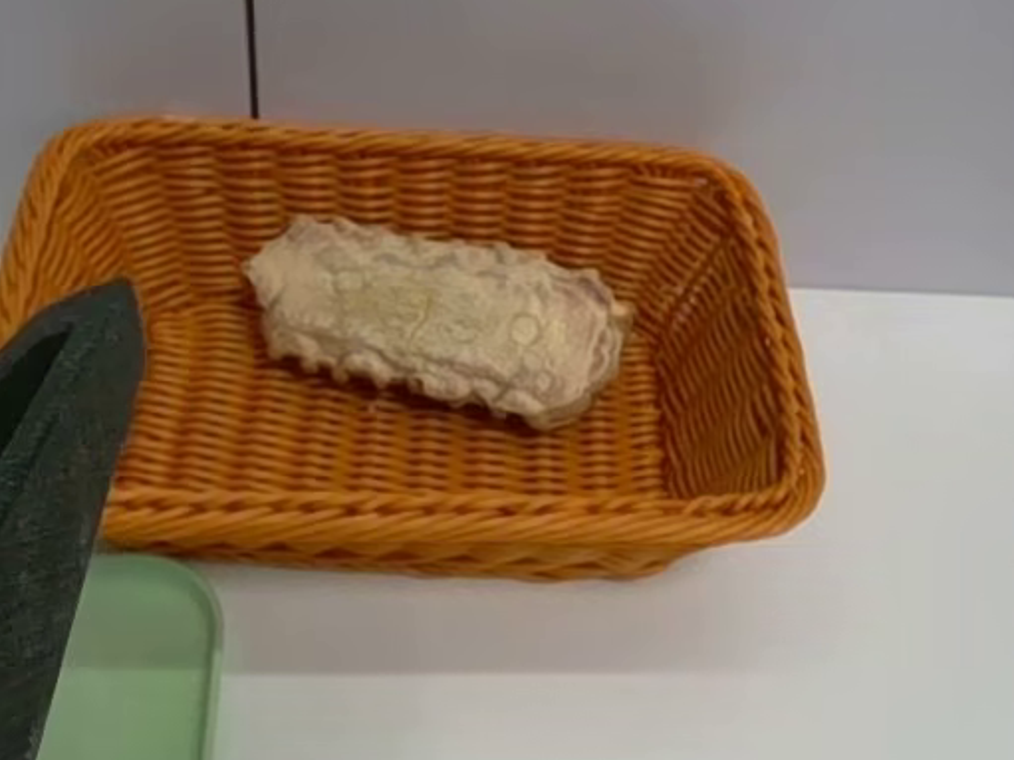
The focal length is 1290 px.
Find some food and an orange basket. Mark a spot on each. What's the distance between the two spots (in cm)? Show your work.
Food: at (465, 322), depth ≈ 51.7 cm
Orange basket: at (120, 209), depth ≈ 53.7 cm
Gap in the image plane ≈ 15.3 cm
Depth gap = 53.7 - 51.7 = 2.0 cm
Total distance = √(gap in the image plane² + depth gap²) = √(15.3² + 2.0²) = 15.4 cm
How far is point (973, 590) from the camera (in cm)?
52.9
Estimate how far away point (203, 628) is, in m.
0.48
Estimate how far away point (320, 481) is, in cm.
51.3
